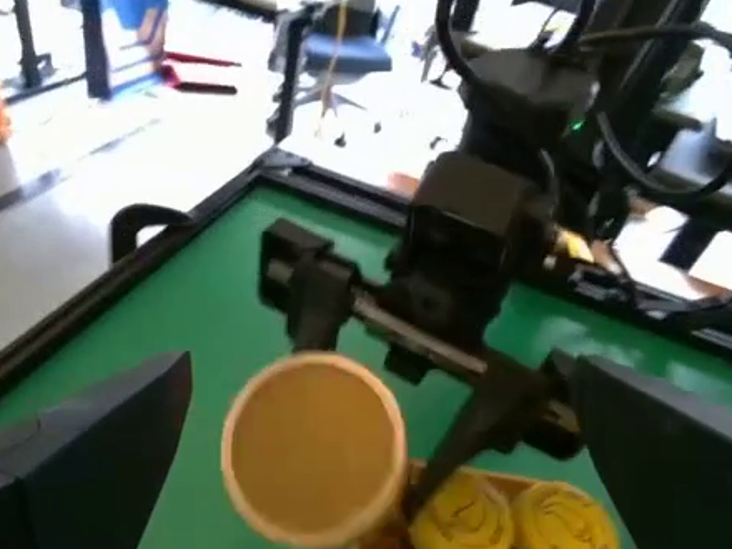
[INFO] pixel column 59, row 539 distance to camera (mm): 59
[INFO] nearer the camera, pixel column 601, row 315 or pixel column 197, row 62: pixel column 601, row 315
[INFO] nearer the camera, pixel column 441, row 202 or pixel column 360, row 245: pixel column 441, row 202
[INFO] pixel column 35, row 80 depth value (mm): 2583
